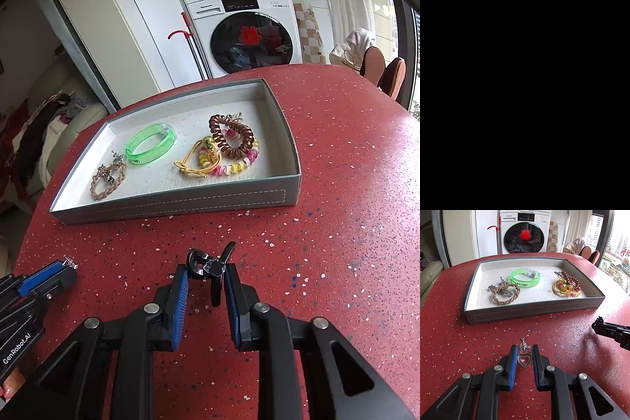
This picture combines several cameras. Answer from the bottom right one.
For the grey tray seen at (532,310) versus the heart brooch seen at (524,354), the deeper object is the grey tray.
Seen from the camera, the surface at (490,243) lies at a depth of 39.0 inches.
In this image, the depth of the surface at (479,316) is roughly 6.1 inches.
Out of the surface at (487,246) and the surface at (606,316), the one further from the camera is the surface at (487,246).
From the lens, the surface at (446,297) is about 8.6 inches away.
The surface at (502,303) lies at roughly 7.6 inches from the camera.
